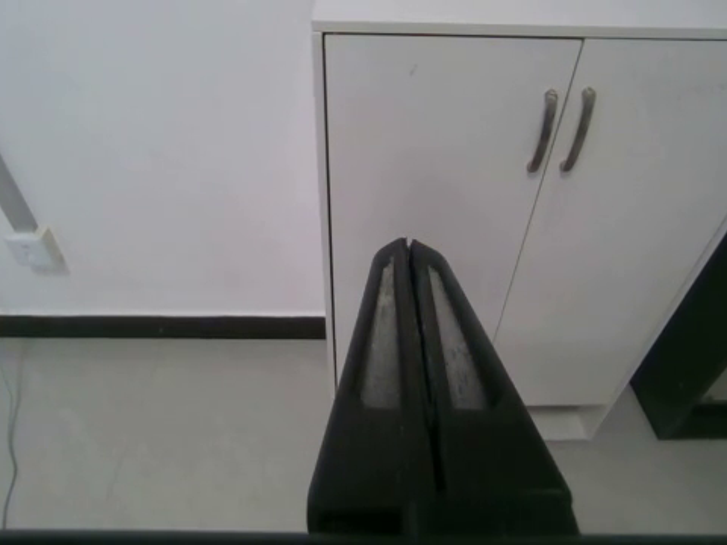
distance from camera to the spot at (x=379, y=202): 56.8 cm
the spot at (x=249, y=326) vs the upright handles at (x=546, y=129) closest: The upright handles at (x=546, y=129)
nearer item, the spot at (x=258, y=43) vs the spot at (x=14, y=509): The spot at (x=258, y=43)
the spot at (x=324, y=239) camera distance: 59.4 cm
